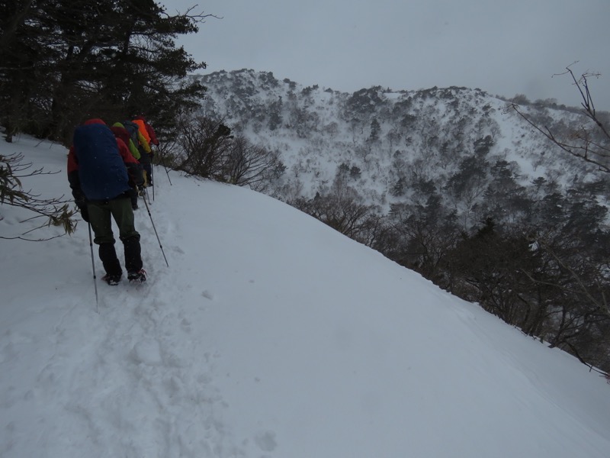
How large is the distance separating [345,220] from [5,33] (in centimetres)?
1933

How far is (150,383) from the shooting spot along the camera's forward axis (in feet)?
6.91

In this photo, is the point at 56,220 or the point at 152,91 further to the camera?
the point at 152,91

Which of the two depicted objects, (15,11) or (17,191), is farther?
(15,11)

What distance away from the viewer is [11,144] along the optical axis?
6.61m

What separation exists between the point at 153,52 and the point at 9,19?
7.10 metres

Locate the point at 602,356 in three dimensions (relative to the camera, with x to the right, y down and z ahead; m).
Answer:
(17.26, 7.36, 15.88)

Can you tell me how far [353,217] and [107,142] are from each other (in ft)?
63.2

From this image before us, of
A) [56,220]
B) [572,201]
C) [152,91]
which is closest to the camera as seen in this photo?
[56,220]

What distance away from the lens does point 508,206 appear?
61.1 meters

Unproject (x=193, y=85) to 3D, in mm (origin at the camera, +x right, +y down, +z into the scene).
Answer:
(-5180, -6630, 12703)

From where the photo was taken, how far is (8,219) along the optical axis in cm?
372

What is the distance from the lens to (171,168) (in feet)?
29.6

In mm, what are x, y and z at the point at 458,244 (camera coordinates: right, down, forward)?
(10096, 1027, 18000)

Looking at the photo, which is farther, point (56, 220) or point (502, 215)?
point (502, 215)

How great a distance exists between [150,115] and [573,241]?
61.7ft

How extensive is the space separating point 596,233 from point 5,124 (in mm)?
27240

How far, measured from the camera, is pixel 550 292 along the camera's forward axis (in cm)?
1214

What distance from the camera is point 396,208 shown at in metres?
62.0

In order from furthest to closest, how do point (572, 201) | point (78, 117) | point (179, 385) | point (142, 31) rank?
point (572, 201) > point (142, 31) > point (78, 117) > point (179, 385)

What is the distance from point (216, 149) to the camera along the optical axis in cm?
978

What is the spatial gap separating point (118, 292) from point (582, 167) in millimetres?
99891

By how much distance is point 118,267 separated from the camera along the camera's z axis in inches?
120
